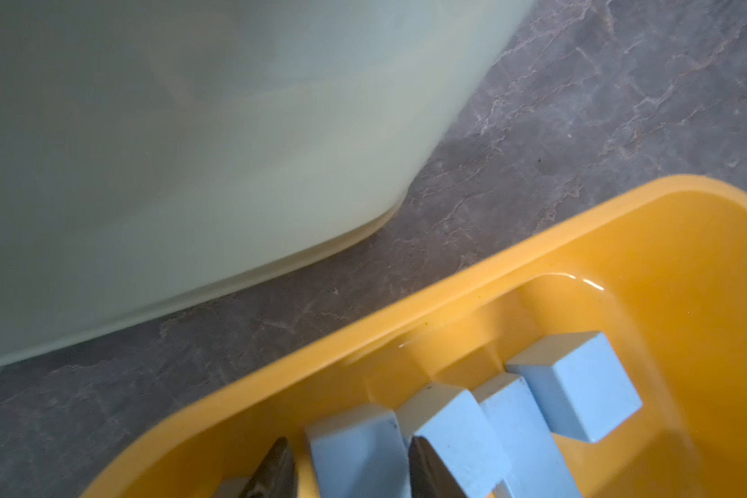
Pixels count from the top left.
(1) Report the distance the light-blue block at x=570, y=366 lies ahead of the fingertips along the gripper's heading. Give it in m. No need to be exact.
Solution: Along the tool axis, the light-blue block at x=570, y=366 sits beyond the tool tip by 0.03 metres.
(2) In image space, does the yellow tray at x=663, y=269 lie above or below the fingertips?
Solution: The yellow tray at x=663, y=269 appears above the fingertips in the photo.
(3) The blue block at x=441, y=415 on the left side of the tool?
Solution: no
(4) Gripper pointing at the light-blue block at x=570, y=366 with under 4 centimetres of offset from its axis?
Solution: no
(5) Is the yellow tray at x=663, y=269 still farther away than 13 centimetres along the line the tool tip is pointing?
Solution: no
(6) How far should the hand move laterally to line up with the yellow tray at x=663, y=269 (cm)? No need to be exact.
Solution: Seen from the wrist camera, the yellow tray at x=663, y=269 is offset from the fingertips by 14 centimetres right.
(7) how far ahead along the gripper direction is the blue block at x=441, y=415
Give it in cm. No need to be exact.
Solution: Along the tool axis, the blue block at x=441, y=415 sits beyond the tool tip by 1 centimetre.
